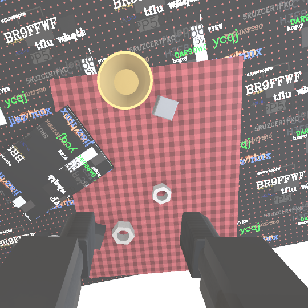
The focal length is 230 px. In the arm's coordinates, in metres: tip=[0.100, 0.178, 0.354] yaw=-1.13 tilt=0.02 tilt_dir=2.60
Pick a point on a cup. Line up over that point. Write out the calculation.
Cup: at (125, 80)
Going straight down, the gripper lands at: (132, 127)
Offset right in the picture ≈ -0.013 m
Offset up in the picture ≈ 0.079 m
Picture right, in the arm's axes = (cos(yaw), sin(yaw)) = (cos(-1.13), sin(-1.13)) = (0.427, -0.904)
Picture up, in the arm's axes = (-sin(yaw), cos(yaw)) = (0.904, 0.427)
Move = offset right × picture right + offset up × picture up = -0.013 × (0.427, -0.904) + 0.079 × (0.904, 0.427) = (0.066, 0.045) m
New position = tip + move = (0.100, 0.178) + (0.066, 0.045) = (0.166, 0.223) m
Length of the move = √(0.066² + 0.045²) = 0.080 m
Already lined up (within 0.02 m)? 0.080 ≥ 0.02, so no
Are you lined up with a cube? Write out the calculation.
Cube: at (165, 108)
Going straight down, the gripper lands at: (132, 127)
Offset right in the picture ≈ 0.051 m
Offset up in the picture ≈ 0.038 m
Picture right, in the arm's axes = (cos(yaw), sin(yaw)) = (cos(-1.13), sin(-1.13)) = (0.427, -0.904)
Picture up, in the arm's axes = (-sin(yaw), cos(yaw)) = (0.904, 0.427)
Move = offset right × picture right + offset up × picture up = 0.051 × (0.427, -0.904) + 0.038 × (0.904, 0.427) = (0.056, -0.030) m
New position = tip + move = (0.100, 0.178) + (0.056, -0.030) = (0.156, 0.148) m
Length of the move = √(0.056² + (-0.030)²) = 0.064 m
Lined up (within 0.02 m)? 0.064 ≥ 0.02, so no
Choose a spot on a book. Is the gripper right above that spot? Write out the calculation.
Book: at (49, 164)
Going straight down, the gripper lands at: (132, 127)
Offset right in the picture ≈ -0.150 m
Offset up in the picture ≈ -0.067 m
Picture right, in the arm's axes = (cos(yaw), sin(yaw)) = (cos(-1.13), sin(-1.13)) = (0.427, -0.904)
Picture up, in the arm's axes = (-sin(yaw), cos(yaw)) = (0.904, 0.427)
Move = offset right × picture right + offset up × picture up = -0.150 × (0.427, -0.904) + (-0.067) × (0.904, 0.427) = (-0.125, 0.107) m
New position = tip + move = (0.100, 0.178) + (-0.125, 0.107) = (-0.025, 0.285) m
Length of the move = √((-0.125)² + 0.107²) = 0.165 m
Lined up (within 0.02 m)? 0.165 ≥ 0.02, so no
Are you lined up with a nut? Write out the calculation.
Nut: at (163, 198)
Going straight down, the gripper lands at: (132, 127)
Offset right in the picture ≈ 0.060 m
Offset up in the picture ≈ -0.132 m
Picture right, in the arm's axes = (cos(yaw), sin(yaw)) = (cos(-1.13), sin(-1.13)) = (0.427, -0.904)
Picture up, in the arm's axes = (-sin(yaw), cos(yaw)) = (0.904, 0.427)
Move = offset right × picture right + offset up × picture up = 0.060 × (0.427, -0.904) + (-0.132) × (0.904, 0.427) = (-0.094, -0.111) m
New position = tip + move = (0.100, 0.178) + (-0.094, -0.111) = (0.006, 0.067) m
Length of the move = √((-0.094)² + (-0.111)²) = 0.145 m
Lined up (within 0.02 m)? 0.145 ≥ 0.02, so no
